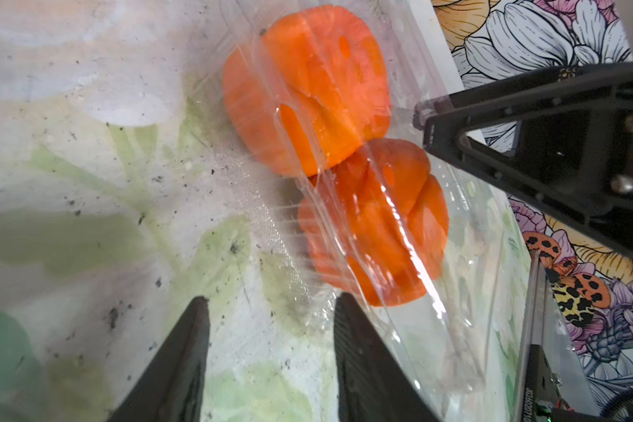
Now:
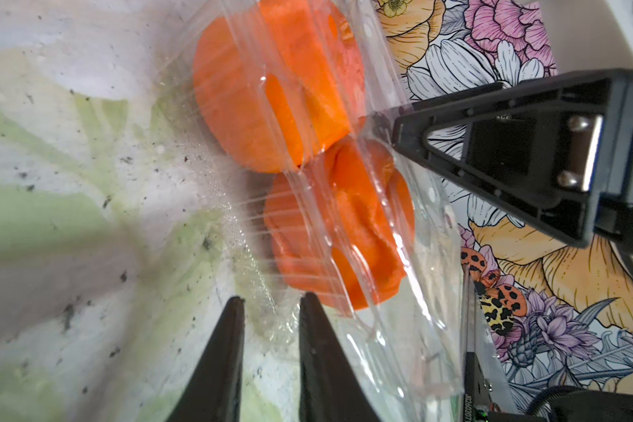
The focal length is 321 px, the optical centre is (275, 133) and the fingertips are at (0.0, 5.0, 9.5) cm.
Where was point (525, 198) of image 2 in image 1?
[570, 203]
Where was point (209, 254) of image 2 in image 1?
[237, 258]
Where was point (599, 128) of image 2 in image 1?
out of view
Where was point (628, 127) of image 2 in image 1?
out of view
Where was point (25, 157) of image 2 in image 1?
[72, 187]
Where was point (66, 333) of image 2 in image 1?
[112, 331]
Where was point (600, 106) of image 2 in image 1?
out of view
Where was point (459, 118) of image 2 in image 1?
[496, 118]
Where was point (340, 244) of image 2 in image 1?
[354, 252]
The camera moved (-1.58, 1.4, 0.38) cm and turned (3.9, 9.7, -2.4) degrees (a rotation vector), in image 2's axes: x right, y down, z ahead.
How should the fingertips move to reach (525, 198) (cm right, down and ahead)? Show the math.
In image 1: (570, 203)
Lens distortion: small
Without the rotation = (570, 203) rotated by (-3.9, -9.7, 2.4) degrees = (483, 226)
Disparity in x = 483 - 525 = -42 px
Pixels from centre = 483 - 275 = 208 px
Depth = (focal length * move right - pixels from centre * move ahead) / disparity = (321 * (-1.58) - 208 * 0.38) / (-42) = (-507.18 - 79.04) / (-42) = -586.22 / (-42) = 14.0 cm
Right of the camera: about 10.9 cm
Down from the camera: about 2.6 cm
From the fingertips = (right, down, depth) - fingertips = (10.9, 2.6, 14.0) - (0.0, 5.0, 9.5) = (10.9, -2.4, 4.5) cm
If I closed now, would that point be between the fingertips? no
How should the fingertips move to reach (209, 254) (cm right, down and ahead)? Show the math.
In image 1: (237, 258)
Lens distortion: small
Without the rotation = (237, 258) rotated by (-3.9, -9.7, 2.4) degrees = (172, 286)
Disparity in x = 172 - 209 = -37 px
Pixels from centre = 172 - 275 = -103 px
Depth = (focal length * move right - pixels from centre * move ahead) / disparity = (321 * (-1.58) - (-103) * 0.38) / (-37) = (-507.18 - (-39.14)) / (-37) = -468.04 / (-37) = 12.6 cm
Right of the camera: about -2.6 cm
Down from the camera: about 4.5 cm
From the fingertips = (right, down, depth) - fingertips = (-2.6, 4.5, 12.6) - (0.0, 5.0, 9.5) = (-2.6, -0.5, 3.1) cm
If I closed now, would that point be between the fingertips? no
